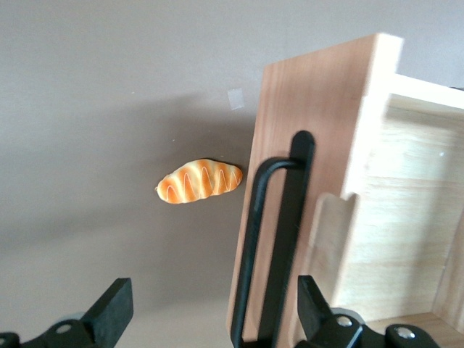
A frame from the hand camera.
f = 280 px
If the striped orange bread-shaped toy at pixel <199, 182> were perfectly sharp in this shot, would any blur on the long black bar handle at pixel <254, 240> come from it being in front of the focus or behind the focus?
a) in front of the focus
b) behind the focus
a
Under the convention that brightness falls off with distance from the lens in a depth image, which object shows up more brightly, the striped orange bread-shaped toy at pixel <199, 182> or the long black bar handle at pixel <254, 240>?
a) the striped orange bread-shaped toy
b) the long black bar handle
b
